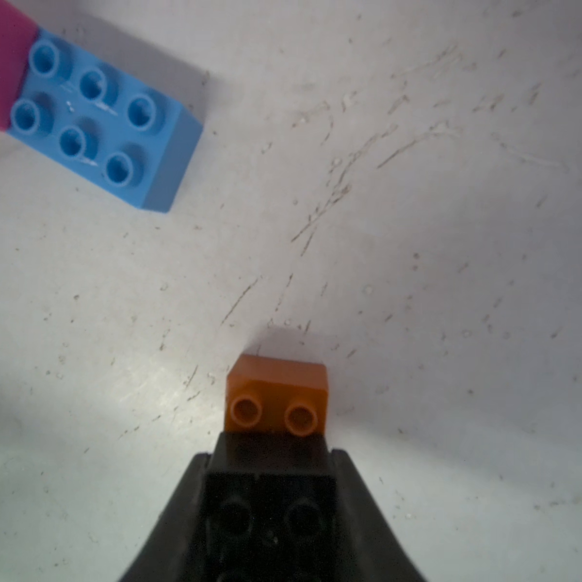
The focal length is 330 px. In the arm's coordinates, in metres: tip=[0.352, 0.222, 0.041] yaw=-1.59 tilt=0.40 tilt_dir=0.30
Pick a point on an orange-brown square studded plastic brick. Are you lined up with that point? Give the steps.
Orange-brown square studded plastic brick: at (278, 391)
Spot straight below the gripper: (269, 471)
Offset right in the picture ≈ 0.002 m
Offset up in the picture ≈ 0.021 m
Picture right, in the arm's axes = (cos(yaw), sin(yaw)) = (cos(-1.59), sin(-1.59)) = (-0.019, -1.000)
Picture up, in the arm's axes = (-sin(yaw), cos(yaw)) = (1.000, -0.019)
Move = offset right × picture right + offset up × picture up = 0.002 × (-0.019, -1.000) + 0.021 × (1.000, -0.019) = (0.021, -0.002) m
Target = tip + move = (0.352, 0.222) + (0.021, -0.002) = (0.373, 0.220) m
Length of the move = √(0.021² + (-0.002)²) = 0.021 m
Lined up (within 0.02 m)? 0.021 ≥ 0.02, so no
